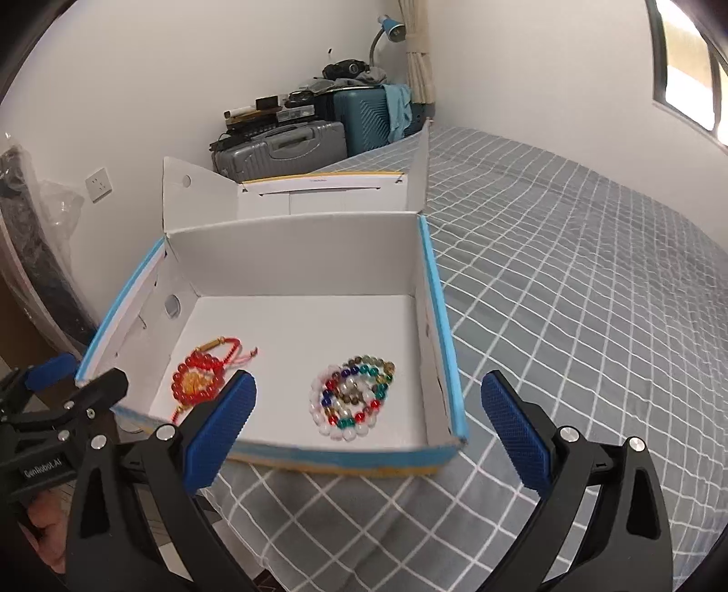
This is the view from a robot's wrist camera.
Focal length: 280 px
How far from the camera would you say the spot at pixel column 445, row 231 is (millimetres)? 507 mm
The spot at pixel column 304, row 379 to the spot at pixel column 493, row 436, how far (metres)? 0.200 m
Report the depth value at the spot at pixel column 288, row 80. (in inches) 32.9 in
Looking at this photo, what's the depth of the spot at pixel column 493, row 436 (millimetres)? 224 mm
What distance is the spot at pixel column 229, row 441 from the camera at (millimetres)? 79 mm
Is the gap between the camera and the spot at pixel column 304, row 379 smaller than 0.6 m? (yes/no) Yes
